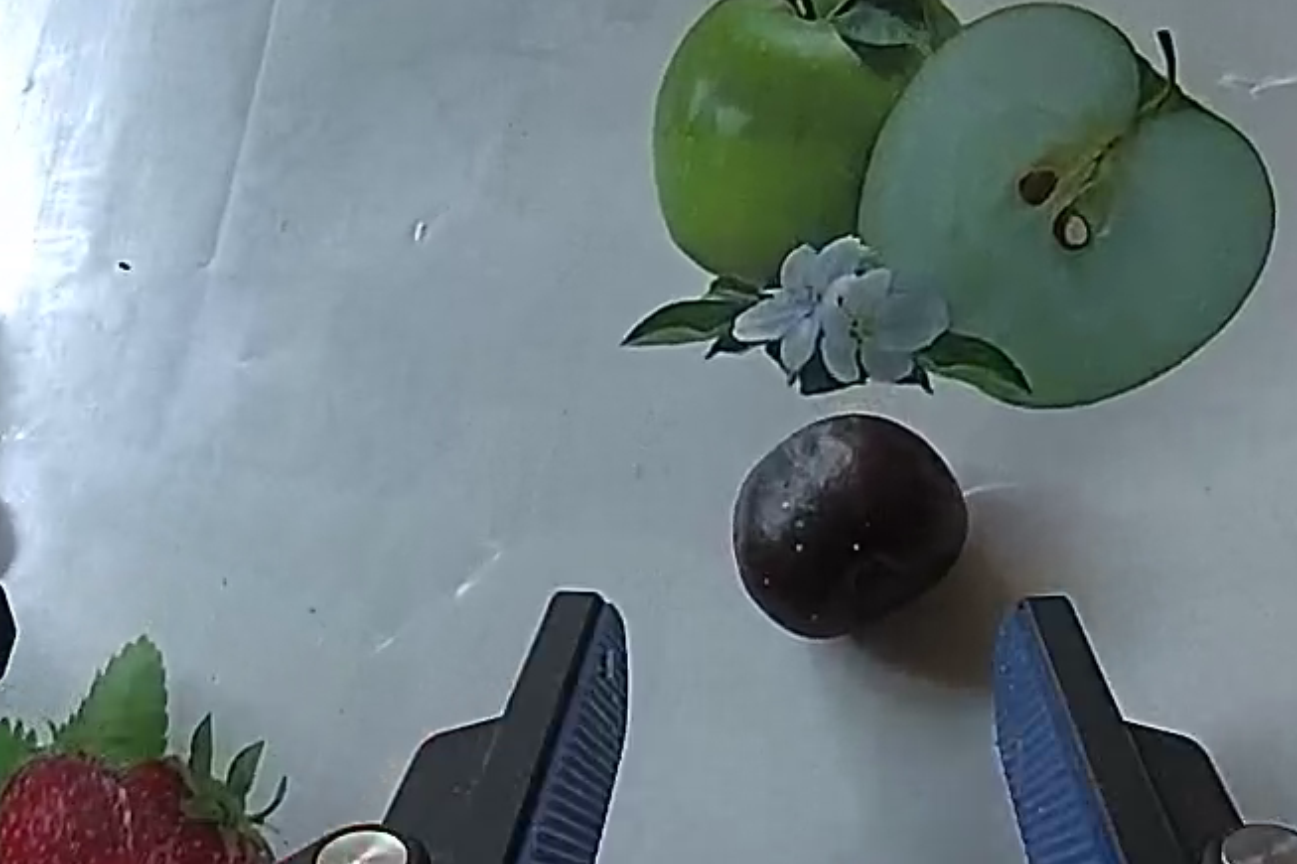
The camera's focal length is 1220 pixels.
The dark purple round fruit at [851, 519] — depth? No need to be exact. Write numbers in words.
fourteen centimetres
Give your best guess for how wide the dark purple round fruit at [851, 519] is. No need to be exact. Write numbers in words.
three centimetres
